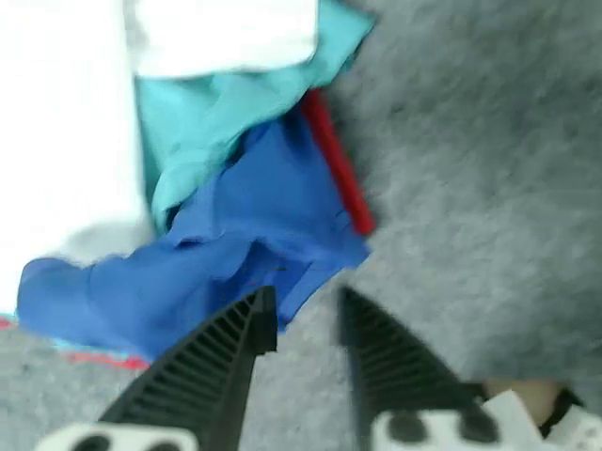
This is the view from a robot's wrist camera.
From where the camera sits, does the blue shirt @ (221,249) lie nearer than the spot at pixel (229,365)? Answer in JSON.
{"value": false}
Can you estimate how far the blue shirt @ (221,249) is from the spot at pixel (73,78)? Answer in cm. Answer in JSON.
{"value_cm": 12}
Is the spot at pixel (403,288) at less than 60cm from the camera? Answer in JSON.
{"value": true}
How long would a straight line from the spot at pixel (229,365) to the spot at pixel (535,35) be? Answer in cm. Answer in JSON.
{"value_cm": 21}
